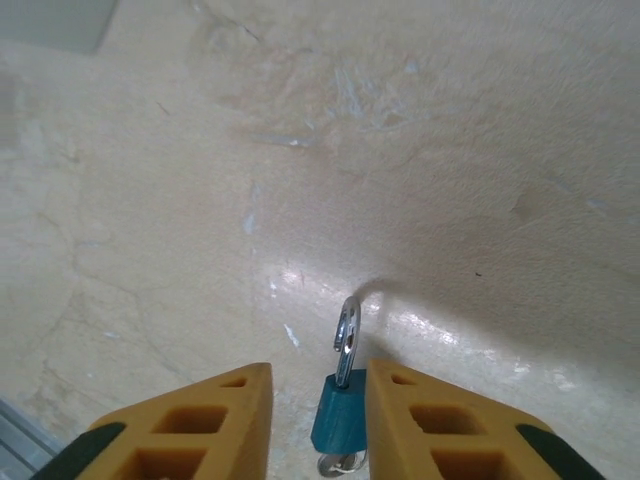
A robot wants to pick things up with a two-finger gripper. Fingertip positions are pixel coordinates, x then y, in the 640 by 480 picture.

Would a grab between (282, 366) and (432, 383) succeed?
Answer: Yes

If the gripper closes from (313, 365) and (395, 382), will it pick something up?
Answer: Yes

